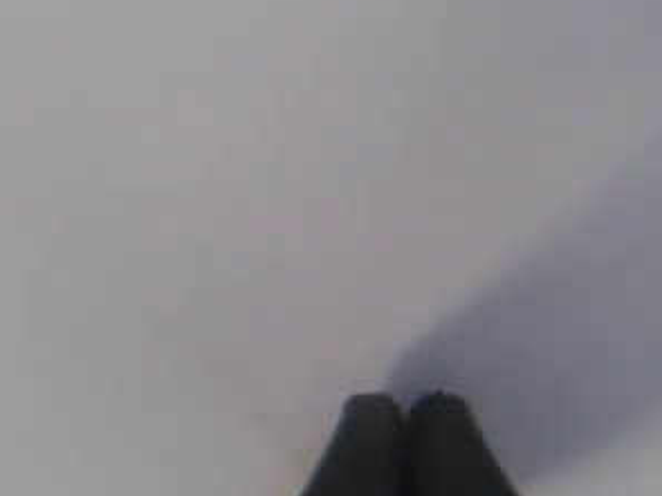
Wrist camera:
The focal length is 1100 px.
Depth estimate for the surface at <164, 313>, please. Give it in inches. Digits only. 4.8
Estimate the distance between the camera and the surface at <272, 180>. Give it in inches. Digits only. 4.7
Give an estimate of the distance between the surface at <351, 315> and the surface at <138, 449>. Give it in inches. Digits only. 1.1
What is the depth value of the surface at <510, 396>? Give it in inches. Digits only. 5.1
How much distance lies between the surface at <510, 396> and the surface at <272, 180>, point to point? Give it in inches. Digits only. 1.5
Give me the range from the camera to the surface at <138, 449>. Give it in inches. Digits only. 4.9
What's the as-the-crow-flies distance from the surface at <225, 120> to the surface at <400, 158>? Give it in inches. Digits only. 0.8
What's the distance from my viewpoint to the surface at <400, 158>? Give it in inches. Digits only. 4.7
